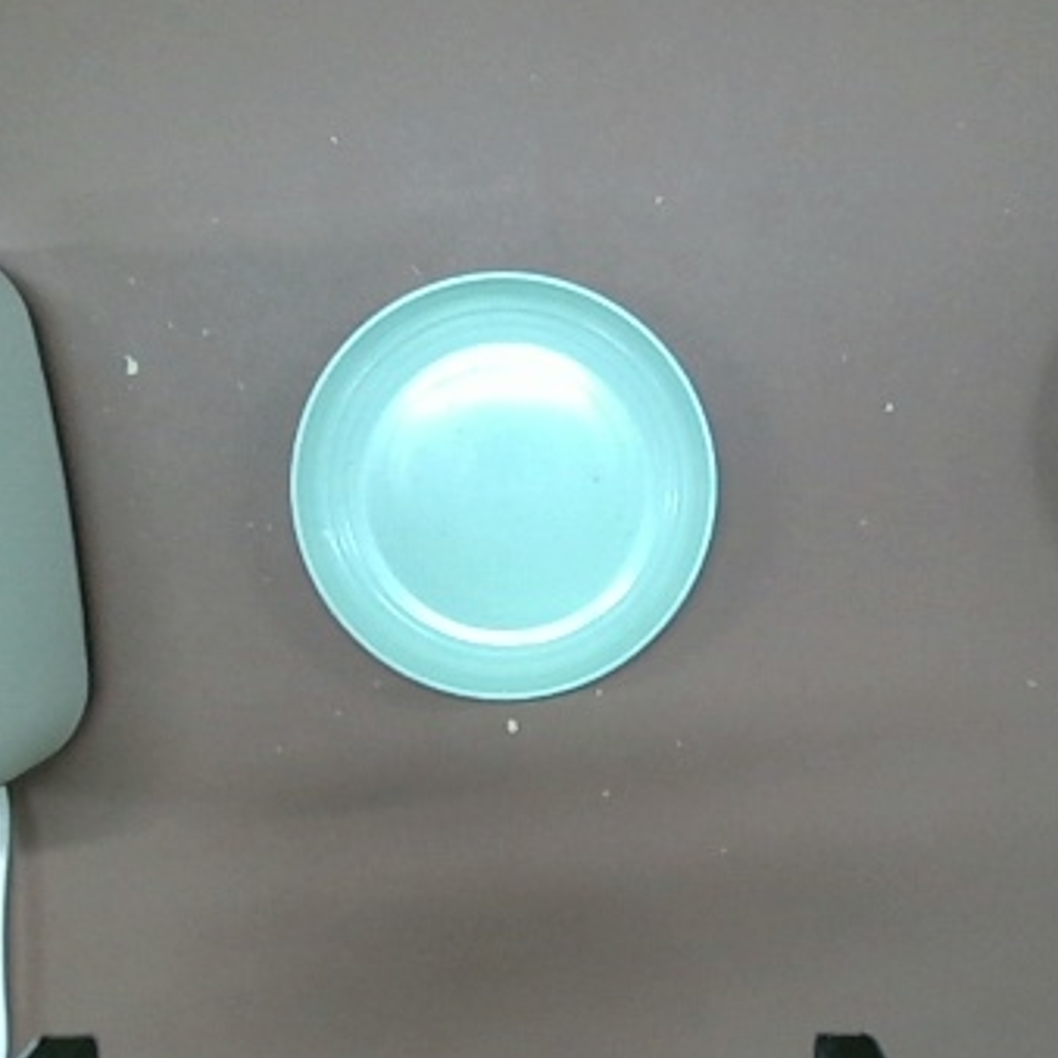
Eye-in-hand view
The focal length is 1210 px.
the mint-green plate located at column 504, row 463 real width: 7.8 inches
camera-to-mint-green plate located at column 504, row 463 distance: 22.9 inches
